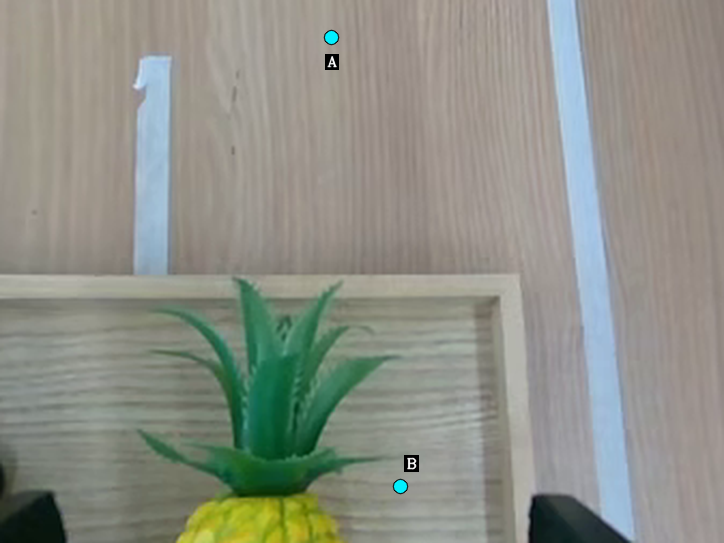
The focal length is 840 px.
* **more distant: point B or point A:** point A
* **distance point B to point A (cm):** 18
